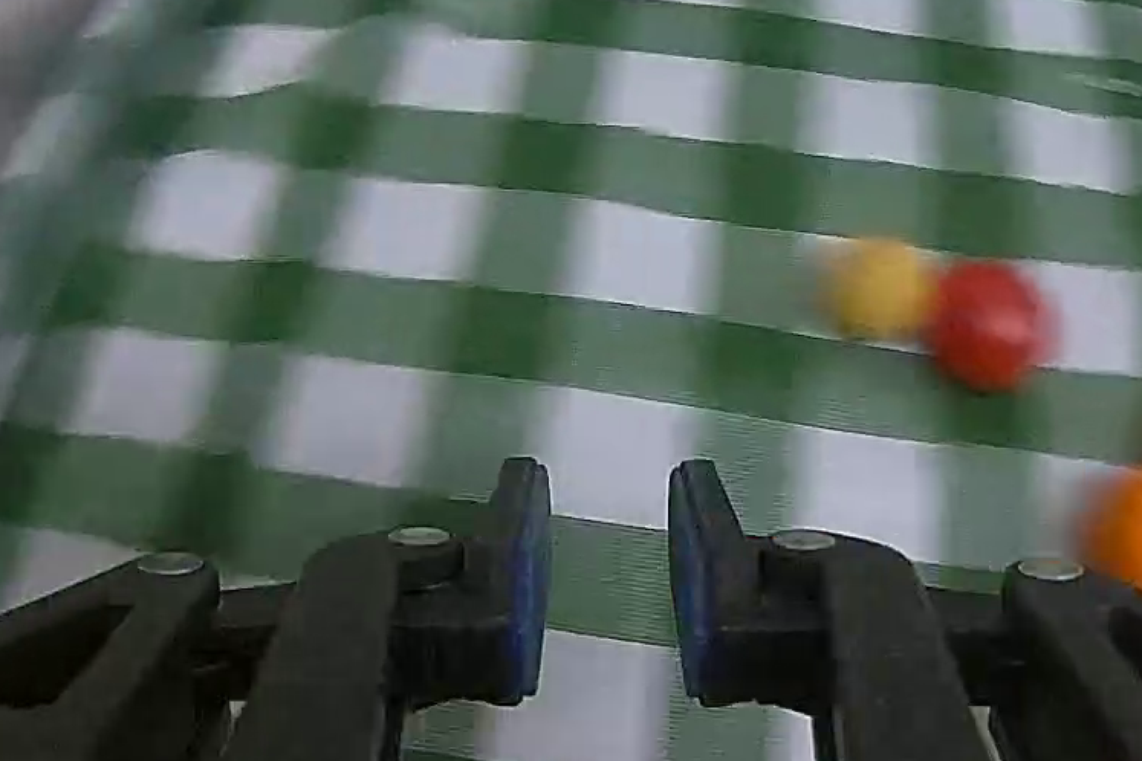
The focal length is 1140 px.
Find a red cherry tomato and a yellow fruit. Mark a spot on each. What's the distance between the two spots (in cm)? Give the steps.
Red cherry tomato: pixel (989, 333), depth ~ 26.7 cm
Yellow fruit: pixel (878, 284), depth ~ 27.5 cm
Difference in the image plane ~ 2.9 cm
Depth difference = 27.5 - 26.7 = 0.8 cm
Total distance = sqrt(difference in the image plane**2 + depth difference**2) = sqrt(2.9**2 + 0.8**2) = 3.0 cm
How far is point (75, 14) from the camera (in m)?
0.301
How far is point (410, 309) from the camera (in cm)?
28.1
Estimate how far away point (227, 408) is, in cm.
26.0
